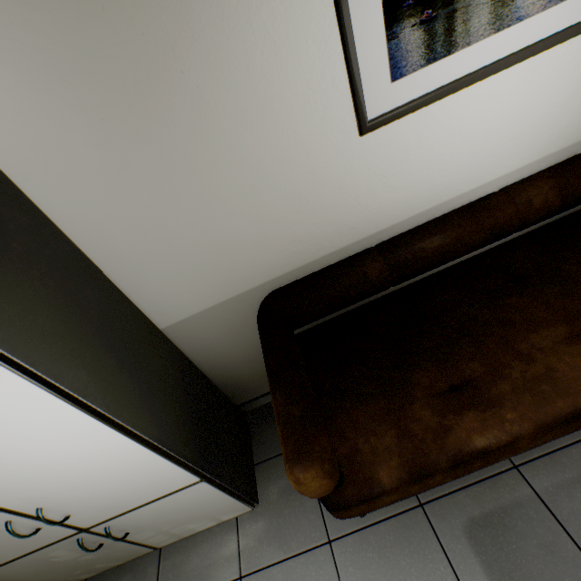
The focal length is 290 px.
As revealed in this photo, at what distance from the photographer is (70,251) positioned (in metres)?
1.09

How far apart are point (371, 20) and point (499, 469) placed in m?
2.03

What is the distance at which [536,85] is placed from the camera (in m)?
1.27

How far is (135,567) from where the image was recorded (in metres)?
1.70

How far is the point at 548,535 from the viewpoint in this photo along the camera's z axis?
1.24 m

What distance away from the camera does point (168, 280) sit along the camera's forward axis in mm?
1423

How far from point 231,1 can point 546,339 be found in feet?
5.81

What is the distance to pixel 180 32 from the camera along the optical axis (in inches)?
36.3

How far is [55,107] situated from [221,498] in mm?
1757

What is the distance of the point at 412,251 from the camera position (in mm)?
1455

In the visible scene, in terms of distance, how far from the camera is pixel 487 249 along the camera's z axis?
178 centimetres

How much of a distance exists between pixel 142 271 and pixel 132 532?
1287 mm

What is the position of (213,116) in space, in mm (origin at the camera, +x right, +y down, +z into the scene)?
(-283, -642, 1072)

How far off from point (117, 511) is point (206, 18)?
1930mm

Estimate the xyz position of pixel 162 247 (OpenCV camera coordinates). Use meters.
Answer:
(-0.58, -0.20, 1.32)

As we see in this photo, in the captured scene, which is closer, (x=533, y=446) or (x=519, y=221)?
(x=533, y=446)

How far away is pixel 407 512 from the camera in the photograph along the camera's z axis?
1457 mm

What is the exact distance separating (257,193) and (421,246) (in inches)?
33.3

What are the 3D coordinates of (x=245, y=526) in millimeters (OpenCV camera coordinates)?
(-257, 1346, 1660)

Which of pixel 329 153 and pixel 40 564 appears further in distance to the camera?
pixel 40 564

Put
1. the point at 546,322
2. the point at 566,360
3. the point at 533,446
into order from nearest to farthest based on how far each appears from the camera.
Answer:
the point at 533,446
the point at 566,360
the point at 546,322

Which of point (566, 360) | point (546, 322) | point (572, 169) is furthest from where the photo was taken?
point (572, 169)

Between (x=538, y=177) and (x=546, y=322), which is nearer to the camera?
(x=546, y=322)
